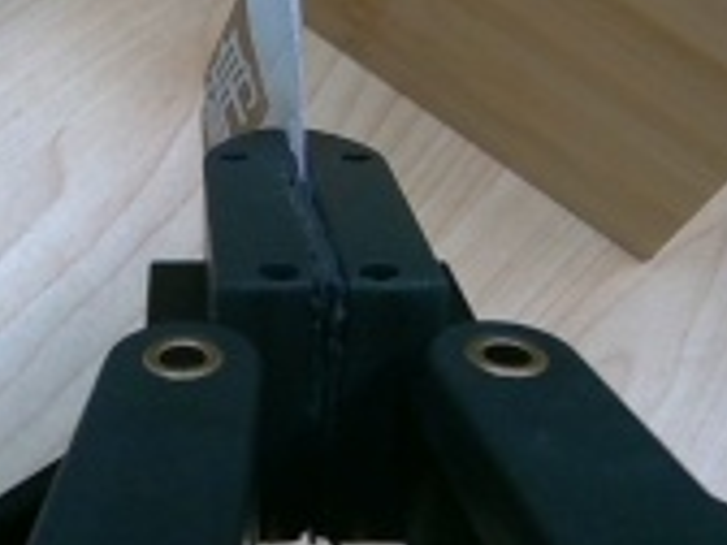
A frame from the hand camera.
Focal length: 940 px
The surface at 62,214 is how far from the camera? 20.8 cm.
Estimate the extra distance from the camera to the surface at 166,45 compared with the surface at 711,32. 5.5 cm.
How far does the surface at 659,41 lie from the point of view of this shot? 18.7 cm.
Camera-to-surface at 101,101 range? 22.3 cm.
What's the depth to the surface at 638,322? 22.6 cm.
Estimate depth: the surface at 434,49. 22.4 cm.
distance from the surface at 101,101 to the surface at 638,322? 13.6 cm.
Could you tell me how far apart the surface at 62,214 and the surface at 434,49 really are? 9.5 cm.
